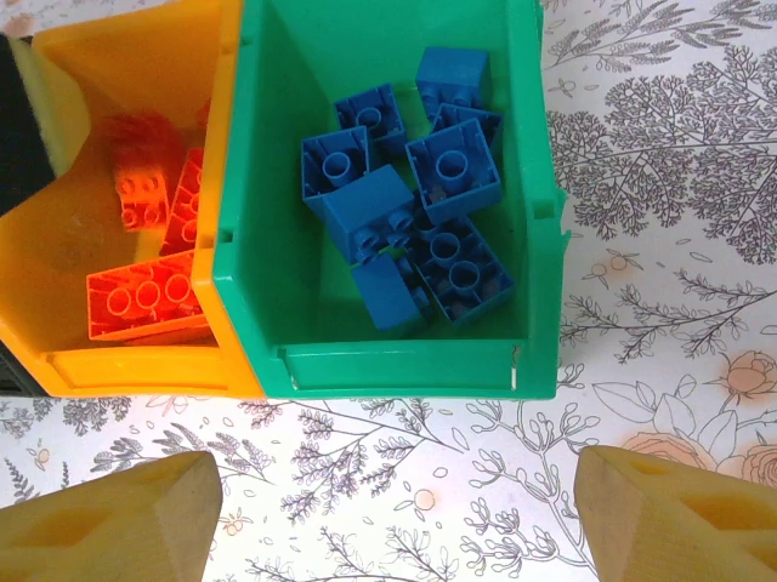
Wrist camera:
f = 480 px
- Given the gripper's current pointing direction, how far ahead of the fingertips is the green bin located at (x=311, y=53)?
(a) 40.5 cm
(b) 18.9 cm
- (b) 18.9 cm
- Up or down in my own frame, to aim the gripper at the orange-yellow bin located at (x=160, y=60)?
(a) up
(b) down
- (a) up
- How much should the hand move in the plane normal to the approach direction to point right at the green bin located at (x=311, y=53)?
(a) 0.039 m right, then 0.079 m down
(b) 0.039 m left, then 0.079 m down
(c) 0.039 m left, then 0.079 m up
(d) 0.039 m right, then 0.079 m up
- (c) 0.039 m left, then 0.079 m up
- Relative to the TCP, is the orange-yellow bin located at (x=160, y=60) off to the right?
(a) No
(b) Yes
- (a) No
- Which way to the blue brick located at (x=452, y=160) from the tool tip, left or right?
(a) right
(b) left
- (a) right
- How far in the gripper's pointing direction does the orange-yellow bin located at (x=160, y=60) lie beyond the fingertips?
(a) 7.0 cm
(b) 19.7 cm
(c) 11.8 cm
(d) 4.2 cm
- (b) 19.7 cm
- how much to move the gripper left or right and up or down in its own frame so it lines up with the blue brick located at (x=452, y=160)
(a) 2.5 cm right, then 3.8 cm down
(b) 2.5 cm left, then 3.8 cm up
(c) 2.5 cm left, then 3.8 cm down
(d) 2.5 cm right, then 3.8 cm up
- (d) 2.5 cm right, then 3.8 cm up
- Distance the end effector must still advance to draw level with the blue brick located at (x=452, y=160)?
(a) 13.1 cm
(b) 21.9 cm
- (a) 13.1 cm
